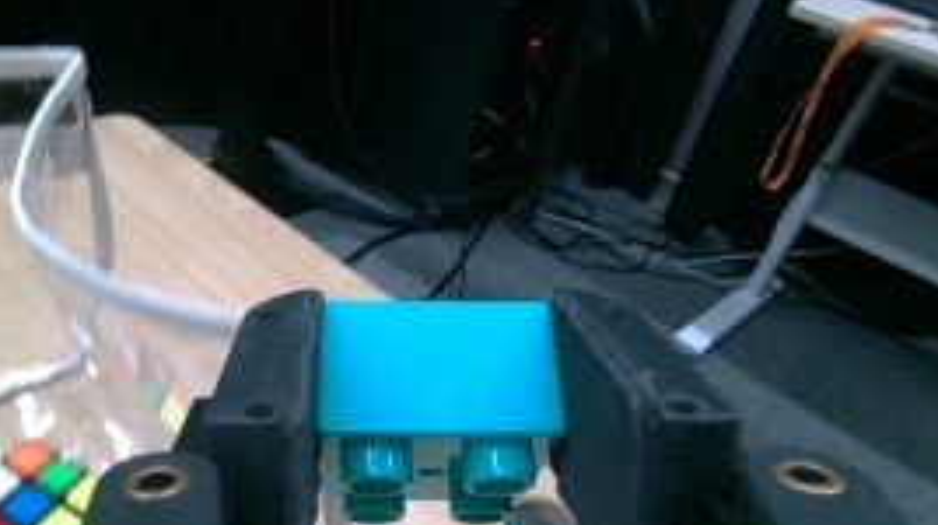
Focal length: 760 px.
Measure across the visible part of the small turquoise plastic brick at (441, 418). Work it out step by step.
True size ≈ 2.6 cm
Edges: (441, 302), (441, 498)
Apparent size = 498 - 302 = 196 px
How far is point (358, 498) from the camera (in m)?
0.09
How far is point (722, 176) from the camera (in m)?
2.00
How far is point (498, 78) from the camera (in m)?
1.89
